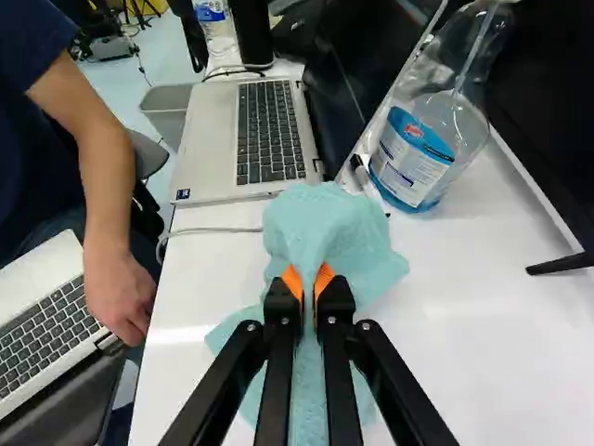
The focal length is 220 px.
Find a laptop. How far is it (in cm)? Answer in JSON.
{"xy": [258, 137], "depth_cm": 37.5}
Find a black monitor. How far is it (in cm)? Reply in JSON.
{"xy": [366, 37], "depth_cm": 25.2}
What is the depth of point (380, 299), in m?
0.252
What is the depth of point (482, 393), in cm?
20.7
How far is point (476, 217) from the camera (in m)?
0.307
